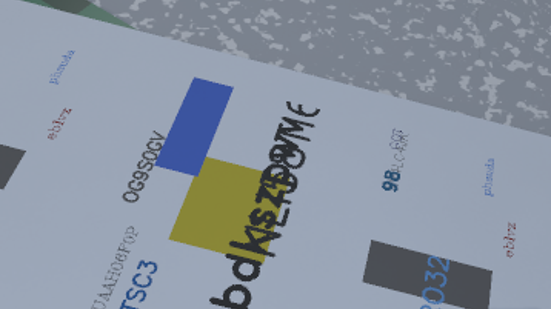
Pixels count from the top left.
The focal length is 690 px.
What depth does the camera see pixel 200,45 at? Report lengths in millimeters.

163 millimeters

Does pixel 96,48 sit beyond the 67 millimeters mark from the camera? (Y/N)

Y

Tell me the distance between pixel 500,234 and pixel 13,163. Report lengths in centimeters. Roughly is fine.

10 centimeters

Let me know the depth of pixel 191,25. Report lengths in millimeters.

167 millimeters

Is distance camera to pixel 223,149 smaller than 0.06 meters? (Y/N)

N

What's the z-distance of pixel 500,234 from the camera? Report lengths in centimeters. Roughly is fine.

14 centimeters

